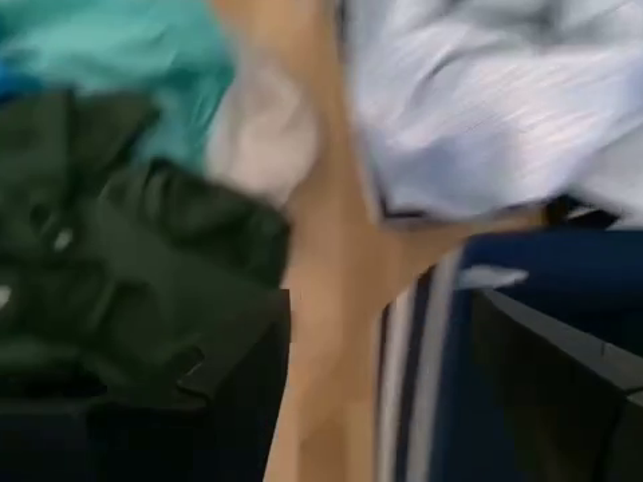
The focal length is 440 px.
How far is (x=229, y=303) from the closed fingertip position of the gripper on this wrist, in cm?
28.9

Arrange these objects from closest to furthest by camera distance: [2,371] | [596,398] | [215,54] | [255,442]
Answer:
1. [596,398]
2. [255,442]
3. [2,371]
4. [215,54]

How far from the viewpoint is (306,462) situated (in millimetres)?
394

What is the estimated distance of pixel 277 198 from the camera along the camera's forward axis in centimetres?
41.9

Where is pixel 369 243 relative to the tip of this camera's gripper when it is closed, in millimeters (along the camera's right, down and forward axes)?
(34, -17, 339)

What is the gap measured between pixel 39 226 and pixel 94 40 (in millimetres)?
169

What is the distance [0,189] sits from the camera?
12.64 inches

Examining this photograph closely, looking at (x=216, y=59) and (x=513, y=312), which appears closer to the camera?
(x=513, y=312)

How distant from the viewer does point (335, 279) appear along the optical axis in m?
0.435

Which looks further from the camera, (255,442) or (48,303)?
(48,303)

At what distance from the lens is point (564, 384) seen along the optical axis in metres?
0.067

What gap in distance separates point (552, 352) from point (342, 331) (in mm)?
362

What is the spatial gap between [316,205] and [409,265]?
115mm

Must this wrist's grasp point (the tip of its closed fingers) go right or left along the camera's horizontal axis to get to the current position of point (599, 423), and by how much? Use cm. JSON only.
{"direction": "right", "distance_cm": 2.4}

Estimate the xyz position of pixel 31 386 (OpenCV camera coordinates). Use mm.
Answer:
(-213, 107, 326)

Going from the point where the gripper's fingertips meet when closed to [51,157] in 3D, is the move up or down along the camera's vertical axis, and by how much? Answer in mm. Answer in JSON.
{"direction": "up", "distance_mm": 82}

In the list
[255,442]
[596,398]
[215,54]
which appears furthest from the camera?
[215,54]

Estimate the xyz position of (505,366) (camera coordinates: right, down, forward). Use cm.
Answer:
(3.8, 2.5, 8.6)

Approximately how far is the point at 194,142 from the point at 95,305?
0.550ft

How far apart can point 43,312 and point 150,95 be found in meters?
0.196

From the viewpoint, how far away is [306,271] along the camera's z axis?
433 mm

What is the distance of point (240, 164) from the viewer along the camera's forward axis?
0.417m

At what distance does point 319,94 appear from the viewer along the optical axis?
1.567 ft

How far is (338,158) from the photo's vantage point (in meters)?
0.464

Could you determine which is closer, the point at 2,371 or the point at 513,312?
the point at 513,312

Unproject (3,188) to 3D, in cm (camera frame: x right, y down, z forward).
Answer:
(-23.0, -3.8, 32.2)

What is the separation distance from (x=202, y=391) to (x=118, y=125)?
0.353m
